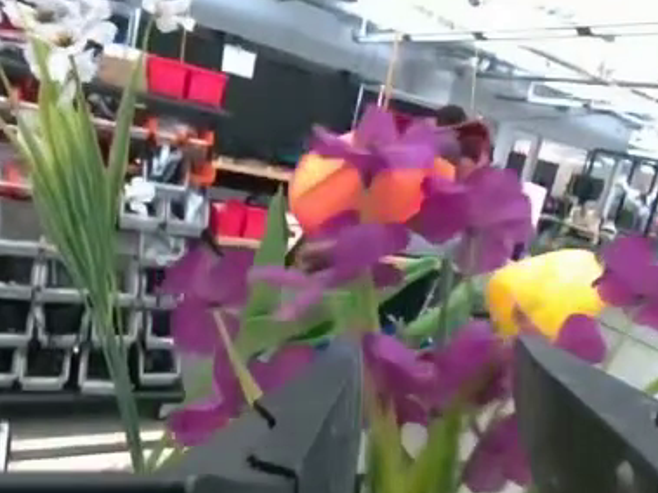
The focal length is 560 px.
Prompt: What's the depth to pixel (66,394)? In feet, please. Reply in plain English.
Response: About 6.9 feet.

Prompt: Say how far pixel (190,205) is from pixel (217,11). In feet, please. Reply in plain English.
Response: About 10.8 feet apart.

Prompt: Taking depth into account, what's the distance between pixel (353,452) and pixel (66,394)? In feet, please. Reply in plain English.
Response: 7.4 feet

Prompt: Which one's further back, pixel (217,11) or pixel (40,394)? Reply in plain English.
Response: Pixel (217,11), it's more distant.

